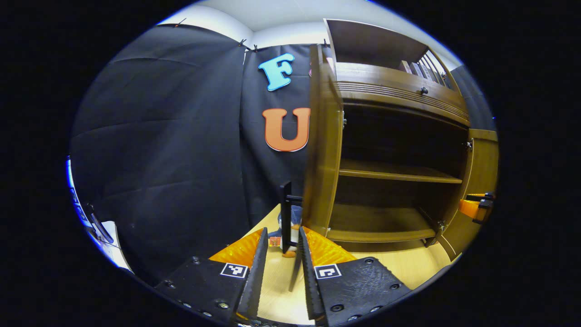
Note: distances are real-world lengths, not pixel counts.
A straight line from the spot at [191, 124] to the spot at [202, 82] would be 10.1 inches long.
Along the camera's viewing axis, the spot at [202, 82] is 20.3 inches out.
The distance between the lens and the spot at [282, 67] is 29.5 inches.
Seen from the camera, of the spot at [395, 230] and the spot at [191, 124] the further one is the spot at [191, 124].
The distance from the spot at [242, 233] to the spot at [224, 91] is 41.5 inches.
